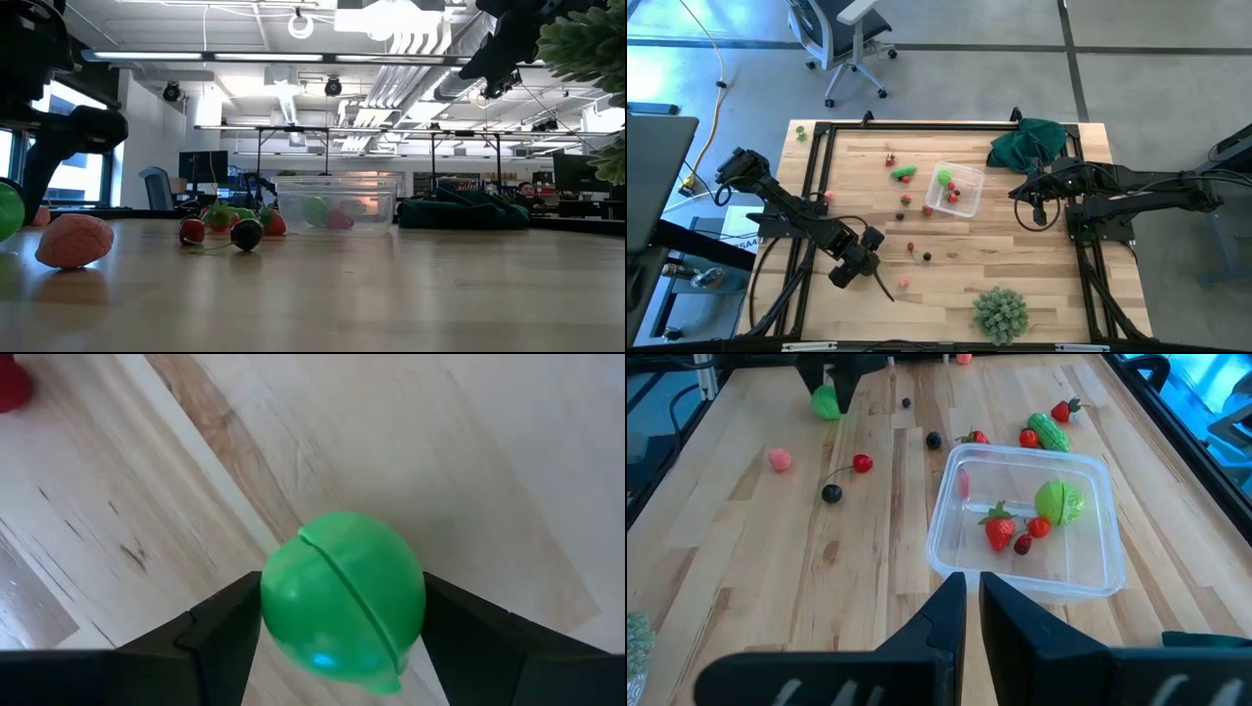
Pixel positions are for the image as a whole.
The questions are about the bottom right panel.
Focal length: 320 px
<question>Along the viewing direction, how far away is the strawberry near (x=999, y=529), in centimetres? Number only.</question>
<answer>33.3</answer>
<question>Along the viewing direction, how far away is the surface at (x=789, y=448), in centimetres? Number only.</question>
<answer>45.6</answer>
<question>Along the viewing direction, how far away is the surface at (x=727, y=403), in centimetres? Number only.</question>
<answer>52.5</answer>
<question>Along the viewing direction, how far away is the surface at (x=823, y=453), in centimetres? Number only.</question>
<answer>44.8</answer>
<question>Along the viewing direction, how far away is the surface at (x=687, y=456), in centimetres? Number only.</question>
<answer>44.7</answer>
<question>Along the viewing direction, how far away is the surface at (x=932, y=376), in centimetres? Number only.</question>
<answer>56.4</answer>
